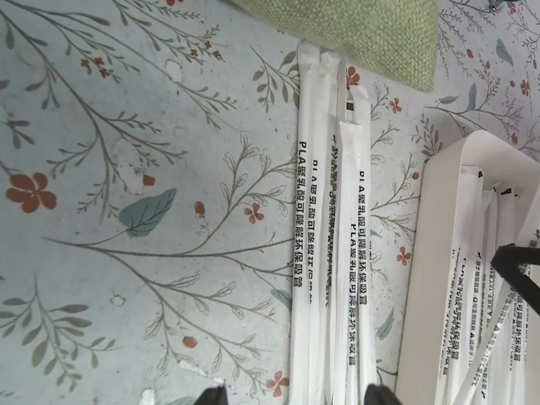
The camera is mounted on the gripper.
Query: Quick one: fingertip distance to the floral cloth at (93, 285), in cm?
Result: 11.8 centimetres
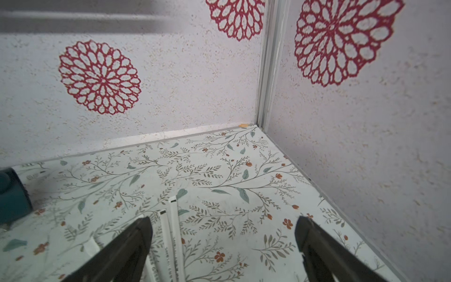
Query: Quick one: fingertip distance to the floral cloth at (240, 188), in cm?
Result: 25.8 centimetres
